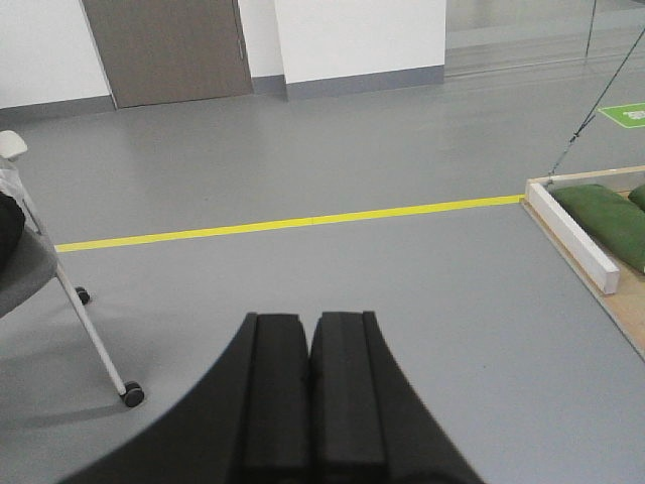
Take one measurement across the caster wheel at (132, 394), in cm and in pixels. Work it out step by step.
Physical span ≈ 5.9 cm
Endpoints: (125, 383), (138, 404)
Span in pixels = √((138 - 125)² + (404 - 383)²) = 25 px
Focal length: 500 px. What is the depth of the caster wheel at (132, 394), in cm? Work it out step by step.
Depth = focal length × physical span / span in pixels = 500 × 5.9 / 25 = 118.0 cm
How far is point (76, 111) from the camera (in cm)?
335.7
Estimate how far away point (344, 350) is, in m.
0.111
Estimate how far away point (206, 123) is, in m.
2.924
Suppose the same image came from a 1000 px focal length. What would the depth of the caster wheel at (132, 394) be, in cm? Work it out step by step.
Depth = focal length × physical span / span in pixels = 1000 × 5.9 / 25 = 236.0 cm
